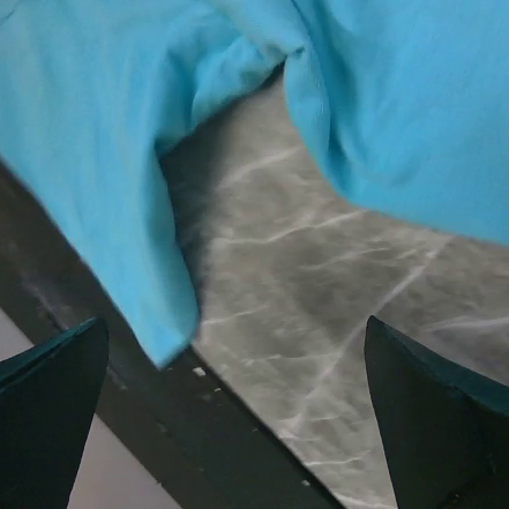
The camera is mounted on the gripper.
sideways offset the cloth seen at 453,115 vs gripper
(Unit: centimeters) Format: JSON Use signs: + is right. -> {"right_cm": 6.4}
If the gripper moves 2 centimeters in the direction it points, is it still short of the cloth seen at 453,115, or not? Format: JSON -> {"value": true}
